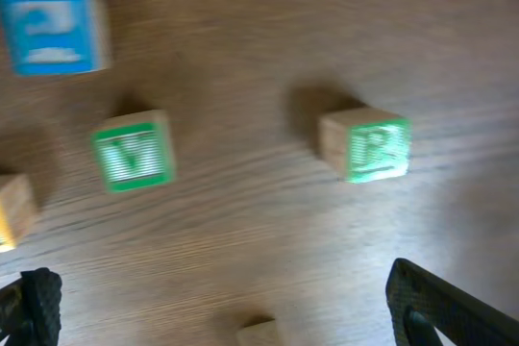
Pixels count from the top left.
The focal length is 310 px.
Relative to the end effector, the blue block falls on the left.
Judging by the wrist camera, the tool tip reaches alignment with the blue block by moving up.
